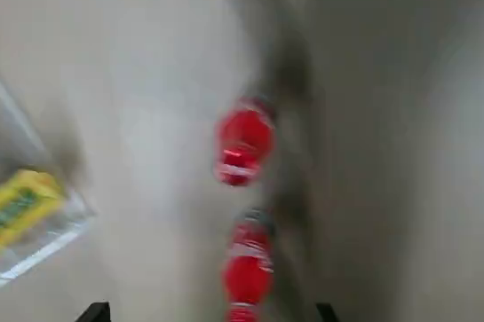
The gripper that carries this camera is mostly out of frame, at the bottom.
Question: Left of the end effector or right of it, where's the slim red bottle at (247, 274)?
Answer: right

Question: How far forward must the end effector still travel before its fingertips come level with the slim red bottle at (247, 274)?
Answer: 18.9 cm

